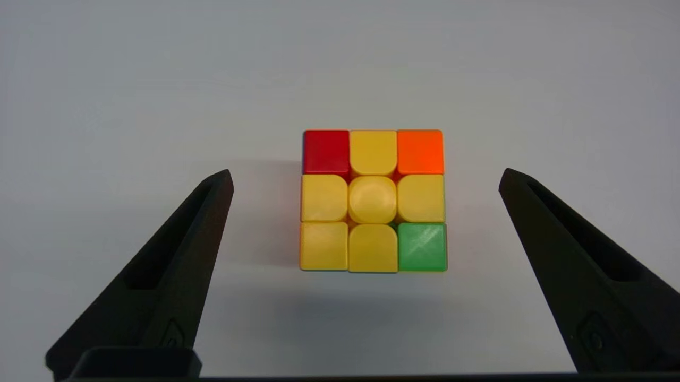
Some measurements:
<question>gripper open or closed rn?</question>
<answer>The gripper is open, with its two fingers spread well apart.</answer>
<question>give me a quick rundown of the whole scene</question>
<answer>A puzzle cube sits on a plain light gray surface, with a mostly yellow face toward the camera and red, orange and green pieces at three of its corners. Two dark gripper fingers come in from the left and right edges, with the cube in the gap between them.</answer>
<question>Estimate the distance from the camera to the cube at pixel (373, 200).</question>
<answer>5.5 inches</answer>
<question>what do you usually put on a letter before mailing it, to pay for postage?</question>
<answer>A postage stamp</answer>
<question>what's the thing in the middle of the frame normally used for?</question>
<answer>It's a twisty puzzle cube, used for fun by turning its faces until each side is one color.</answer>
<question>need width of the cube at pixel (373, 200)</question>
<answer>0.8 inches</answer>
